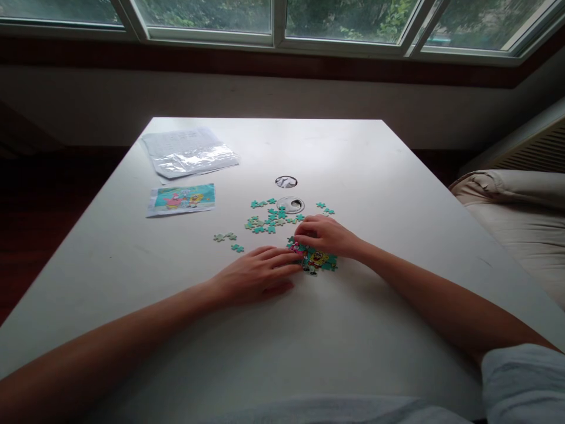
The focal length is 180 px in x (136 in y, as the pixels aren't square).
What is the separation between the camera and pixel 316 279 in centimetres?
33.4

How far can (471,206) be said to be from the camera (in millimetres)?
1081

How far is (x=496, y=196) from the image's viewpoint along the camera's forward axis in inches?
39.50

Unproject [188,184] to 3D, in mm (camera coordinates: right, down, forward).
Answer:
(-244, -96, 486)

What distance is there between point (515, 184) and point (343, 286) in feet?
4.407

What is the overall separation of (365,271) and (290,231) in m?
0.176

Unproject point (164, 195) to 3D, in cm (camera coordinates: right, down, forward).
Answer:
(-29.0, -5.3, 46.1)

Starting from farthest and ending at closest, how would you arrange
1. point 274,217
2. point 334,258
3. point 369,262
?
point 274,217
point 334,258
point 369,262

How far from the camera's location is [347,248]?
30.0cm

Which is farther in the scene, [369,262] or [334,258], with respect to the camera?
[334,258]

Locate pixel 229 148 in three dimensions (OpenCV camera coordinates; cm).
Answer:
(-16.6, -26.6, 58.2)

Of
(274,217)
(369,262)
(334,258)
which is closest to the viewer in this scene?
(369,262)

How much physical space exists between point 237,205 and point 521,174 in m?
1.509

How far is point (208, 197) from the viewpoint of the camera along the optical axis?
0.458m

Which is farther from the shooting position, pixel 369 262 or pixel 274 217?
pixel 274 217

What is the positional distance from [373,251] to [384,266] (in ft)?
0.114

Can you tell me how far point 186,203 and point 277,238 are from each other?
9.78 inches

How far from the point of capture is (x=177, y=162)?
52.9cm

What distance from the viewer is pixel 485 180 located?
3.341 ft

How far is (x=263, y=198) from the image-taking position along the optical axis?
460 millimetres

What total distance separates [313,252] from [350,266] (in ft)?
0.249

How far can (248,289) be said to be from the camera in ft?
0.899
